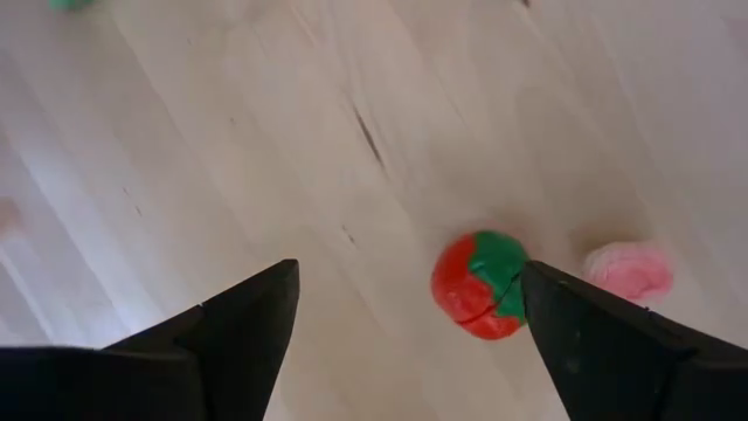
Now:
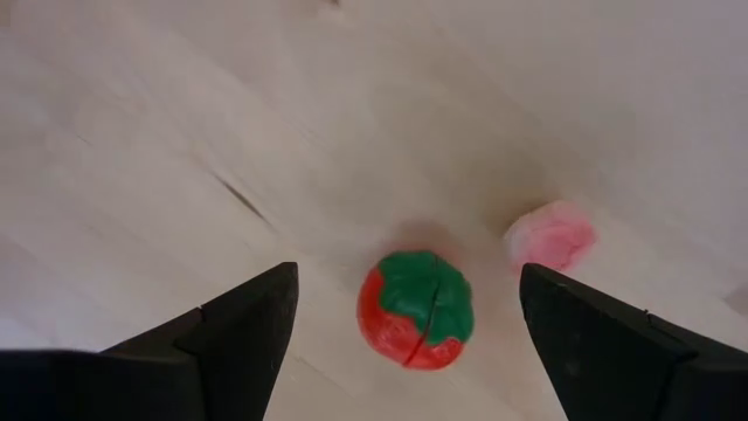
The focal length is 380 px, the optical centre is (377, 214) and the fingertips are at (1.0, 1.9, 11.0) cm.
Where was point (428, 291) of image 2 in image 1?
[510, 272]
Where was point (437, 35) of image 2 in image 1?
[603, 60]
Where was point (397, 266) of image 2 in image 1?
[490, 241]
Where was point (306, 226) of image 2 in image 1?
[416, 184]
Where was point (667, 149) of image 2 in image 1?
out of view
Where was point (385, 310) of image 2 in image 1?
[467, 273]
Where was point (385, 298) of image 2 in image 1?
[471, 263]
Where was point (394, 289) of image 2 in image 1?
[481, 259]
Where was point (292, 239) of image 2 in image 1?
[400, 191]
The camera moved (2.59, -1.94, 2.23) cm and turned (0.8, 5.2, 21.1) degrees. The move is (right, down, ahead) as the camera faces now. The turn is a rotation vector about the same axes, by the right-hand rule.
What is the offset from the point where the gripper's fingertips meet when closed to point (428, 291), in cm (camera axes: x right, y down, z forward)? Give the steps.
Match in image 1: (510, 272)
Lens distortion: small
With the camera's turn undone = (510, 272) rotated by (-0.8, -5.2, -21.1) degrees = (486, 231)
Disparity in y = 231 - 291 = -60 px
Pixels from centre = 231 - 214 = 17 px
Depth = (focal length * move down - pixels from centre * move ahead) / disparity = (380 * (-1.94) - 17 * 2.23) / (-60) = (-737.2 - 37.91) / (-60) = -775.11 / (-60) = 12.9 cm
Right of the camera = (x - centre x) * depth / focal length = (428 - 377) * 12.9 / 380 = 1.7 cm
Down from the camera = (y - centre y) * depth / focal length = (291 - 214) * 12.9 / 380 = 2.6 cm
From the fingertips = (right, down, depth) - fingertips = (1.7, 2.6, 12.9) - (1.0, 1.9, 11.0) = (0.7, 0.7, 1.9) cm
Is that point where the fingertips would close? no
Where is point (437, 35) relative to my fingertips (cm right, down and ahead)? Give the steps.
Match in image 1: (603, 60)
Lens distortion: small
With the camera's turn undone = (603, 60) rotated by (-0.8, -5.2, -21.1) degrees = (493, 11)
Disparity in x = 493 - 437 = 56 px
Pixels from centre = 493 - 377 = 116 px
Depth = (focal length * move right - pixels from centre * move ahead) / disparity = (380 * 2.59 - 116 * 2.23) / 56 = (984.2 - 258.68) / 56 = 725.52 / 56 = 13.0 cm
Right of the camera = (x - centre x) * depth / focal length = (437 - 377) * 13.0 / 380 = 2.1 cm
Down from the camera = (y - centre y) * depth / focal length = (35 - 214) * 13.0 / 380 = -6.1 cm
From the fingertips = (right, down, depth) - fingertips = (2.1, -6.1, 13.0) - (1.0, 1.9, 11.0) = (1.1, -8.0, 2.0) cm
Is that point where the fingertips would close? no
